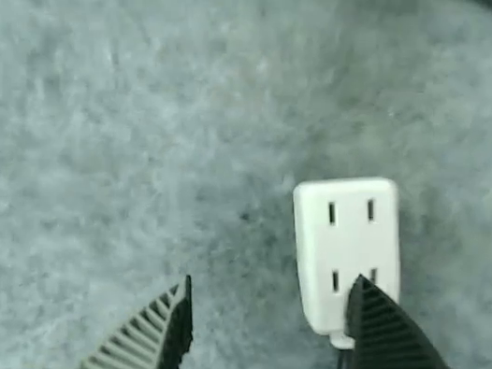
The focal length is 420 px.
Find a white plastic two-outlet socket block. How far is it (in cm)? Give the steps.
Location: (345, 217)
Edge pixels: (297, 266), (399, 261)
Span in pixels = √((399 − 297)² + (266 − 261)²) = 102 px
Physical span ≈ 3.2 cm
Depth = focal length × physical span / span in pixels = 420 × 3.2 / 102 = 13.2 cm
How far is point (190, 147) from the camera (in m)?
0.15
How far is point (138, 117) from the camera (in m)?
0.15
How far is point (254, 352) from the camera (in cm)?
15.2
